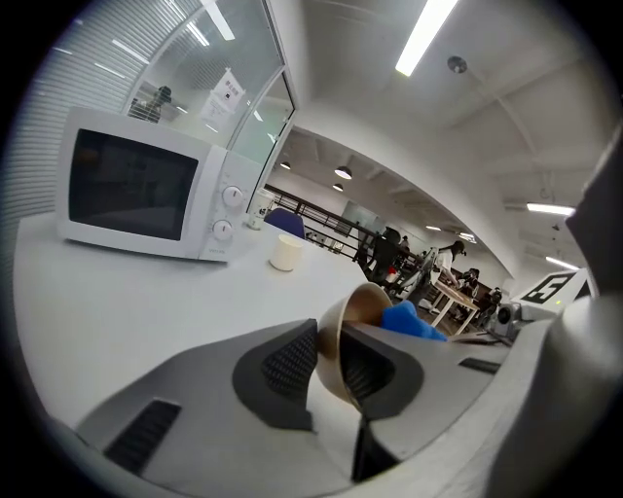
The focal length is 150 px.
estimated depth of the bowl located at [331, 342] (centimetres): 8.8
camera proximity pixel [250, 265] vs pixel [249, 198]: pixel [249, 198]
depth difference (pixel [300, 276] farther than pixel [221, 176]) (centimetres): 23.0
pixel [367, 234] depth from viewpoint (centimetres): 253.9
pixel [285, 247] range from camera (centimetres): 41.6
